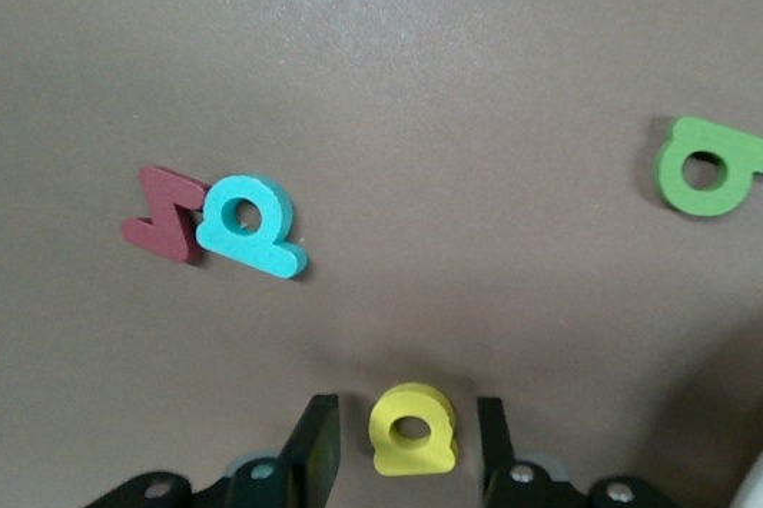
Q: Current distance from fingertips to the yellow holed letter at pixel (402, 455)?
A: 7 mm
